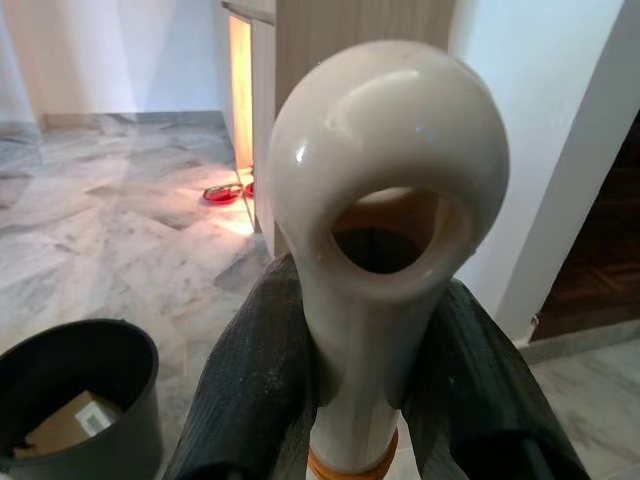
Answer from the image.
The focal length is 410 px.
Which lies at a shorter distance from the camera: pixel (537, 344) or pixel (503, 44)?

pixel (503, 44)

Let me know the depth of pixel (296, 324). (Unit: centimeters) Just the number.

6.4

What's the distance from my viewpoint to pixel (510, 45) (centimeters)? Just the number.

86.2

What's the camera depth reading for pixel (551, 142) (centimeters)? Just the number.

81.4

